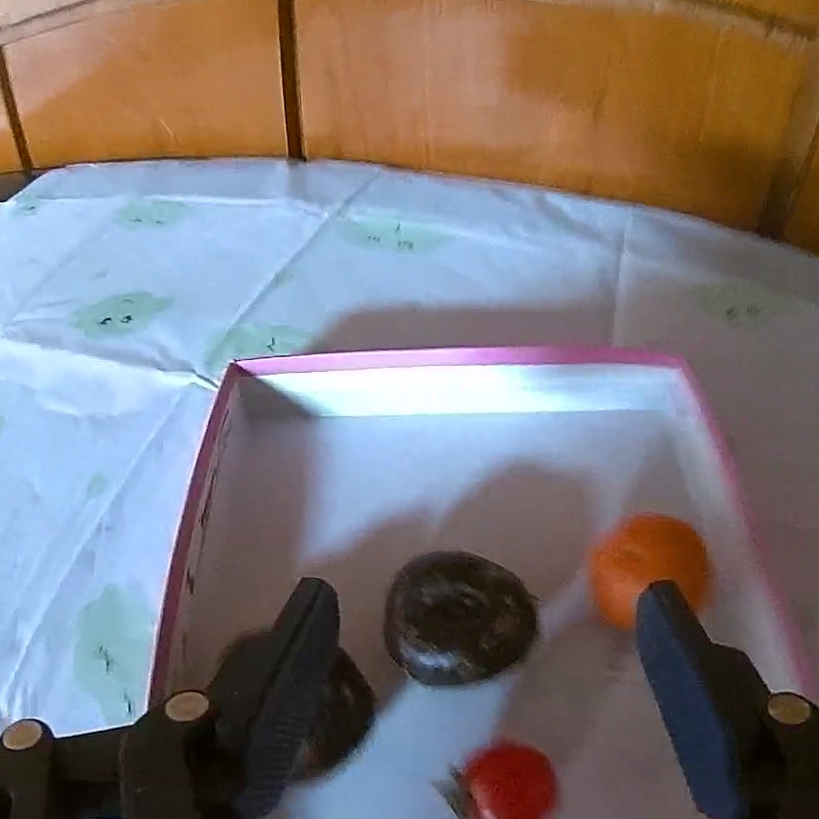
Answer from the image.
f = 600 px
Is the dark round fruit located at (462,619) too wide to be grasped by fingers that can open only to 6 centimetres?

Nope

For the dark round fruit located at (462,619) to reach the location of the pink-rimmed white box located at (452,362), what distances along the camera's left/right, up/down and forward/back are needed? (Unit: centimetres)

Left by 0.6 centimetres; up by 7.9 centimetres; forward by 7.0 centimetres

